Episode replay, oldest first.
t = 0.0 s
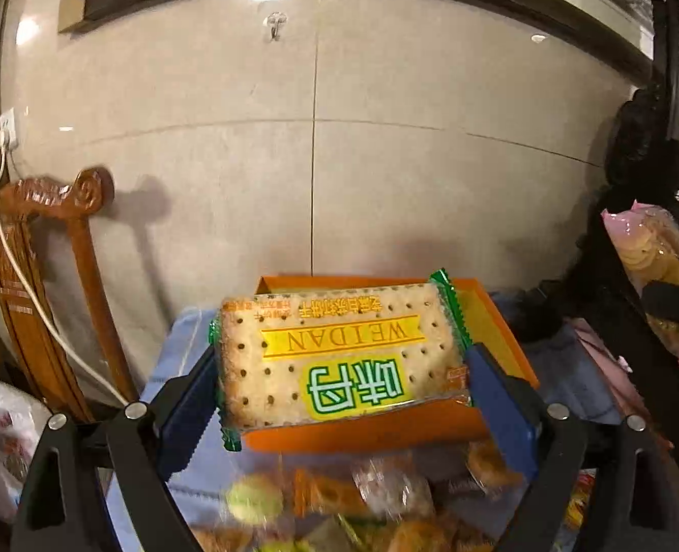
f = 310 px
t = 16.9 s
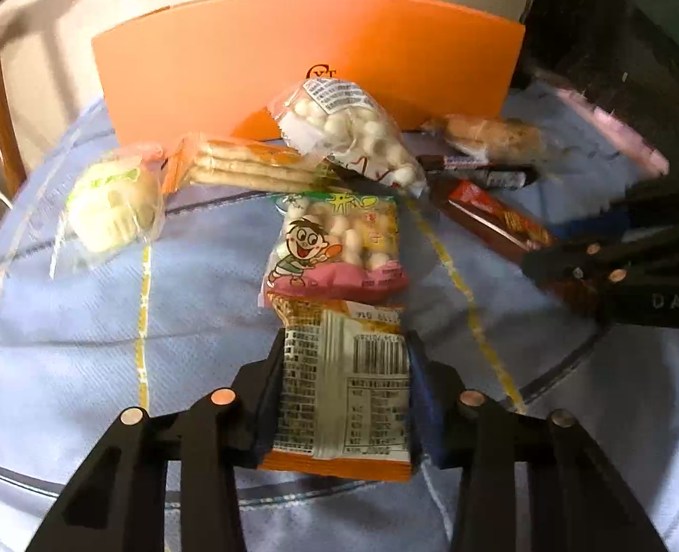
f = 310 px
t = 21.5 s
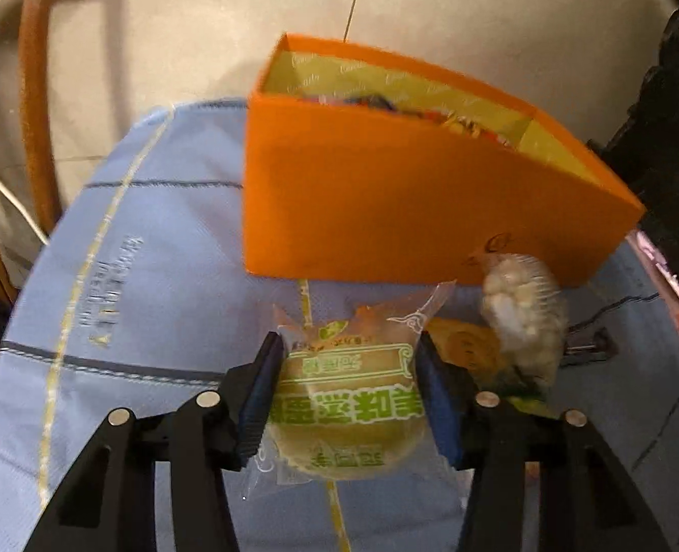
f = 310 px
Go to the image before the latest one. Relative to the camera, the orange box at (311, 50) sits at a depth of 15.6 cm.
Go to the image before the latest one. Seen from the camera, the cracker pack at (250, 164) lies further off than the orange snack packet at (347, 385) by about 6.3 cm.
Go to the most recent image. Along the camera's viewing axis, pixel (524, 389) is 12.9 cm out.
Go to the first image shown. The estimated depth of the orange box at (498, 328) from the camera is 35.3 cm.
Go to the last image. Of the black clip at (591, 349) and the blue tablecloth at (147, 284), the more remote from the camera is the black clip.
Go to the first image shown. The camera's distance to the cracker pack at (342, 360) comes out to 11.1 cm.
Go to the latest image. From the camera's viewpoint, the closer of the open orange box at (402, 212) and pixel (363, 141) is pixel (363, 141).
